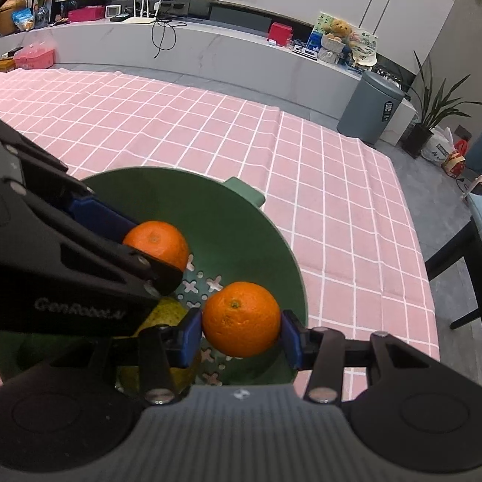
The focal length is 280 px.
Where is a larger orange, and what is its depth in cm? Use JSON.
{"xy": [241, 317], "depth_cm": 12.3}
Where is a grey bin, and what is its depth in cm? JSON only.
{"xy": [376, 98], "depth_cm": 108.8}
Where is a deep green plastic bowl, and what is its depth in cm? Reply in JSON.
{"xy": [234, 243], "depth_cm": 20.6}
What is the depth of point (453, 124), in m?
1.433
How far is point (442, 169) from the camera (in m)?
1.597
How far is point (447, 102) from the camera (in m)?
1.162
